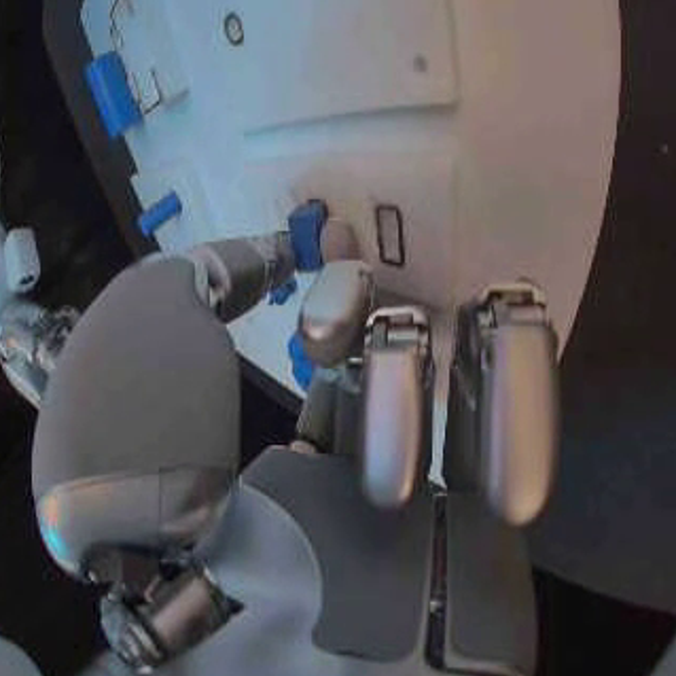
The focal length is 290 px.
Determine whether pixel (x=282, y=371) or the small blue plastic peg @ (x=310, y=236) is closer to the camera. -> That would be the small blue plastic peg @ (x=310, y=236).
